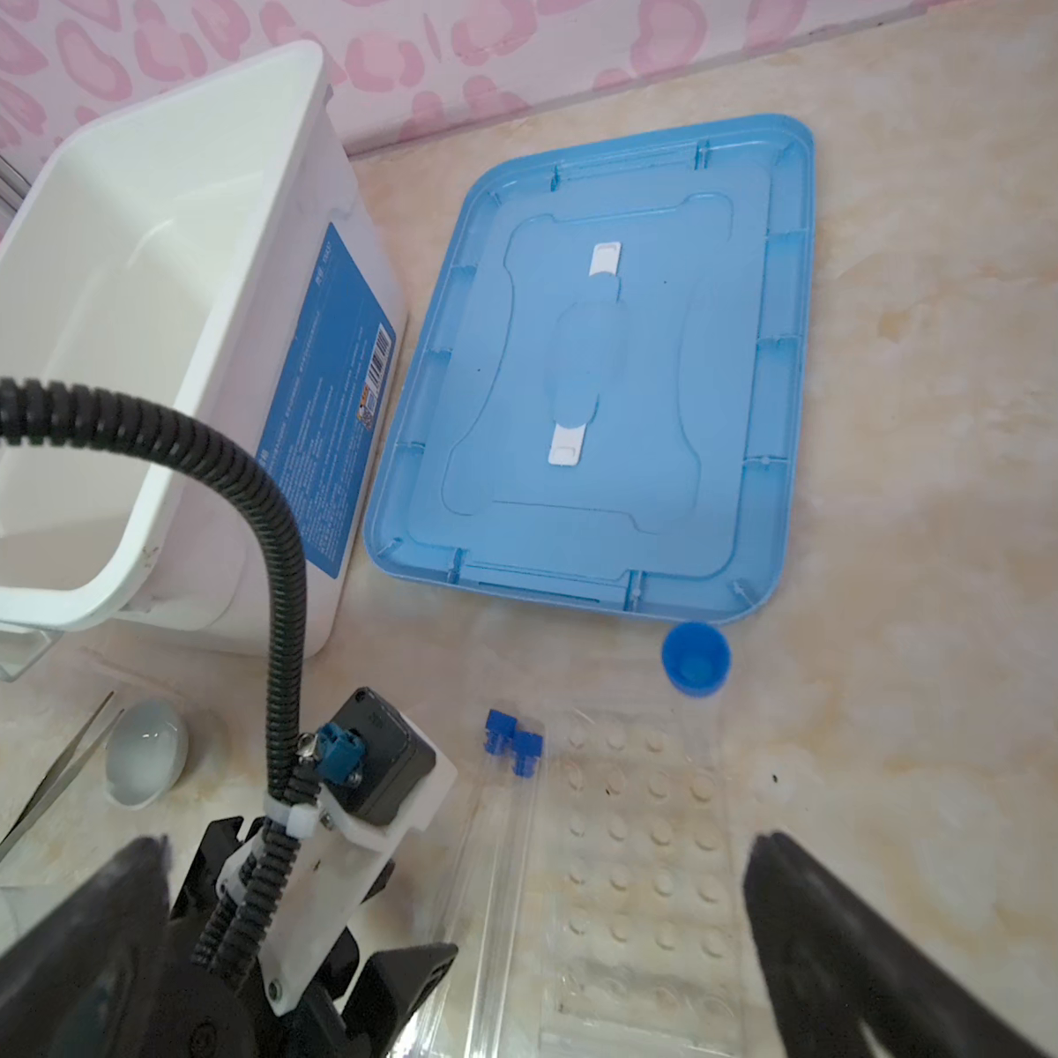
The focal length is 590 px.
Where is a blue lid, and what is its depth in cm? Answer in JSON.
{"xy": [585, 475], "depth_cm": 35.4}
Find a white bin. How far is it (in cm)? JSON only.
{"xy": [156, 270], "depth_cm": 47.0}
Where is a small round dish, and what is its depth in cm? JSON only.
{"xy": [151, 736], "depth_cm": 39.2}
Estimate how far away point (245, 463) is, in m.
0.117
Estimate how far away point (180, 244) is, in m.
0.467
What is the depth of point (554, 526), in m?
0.349
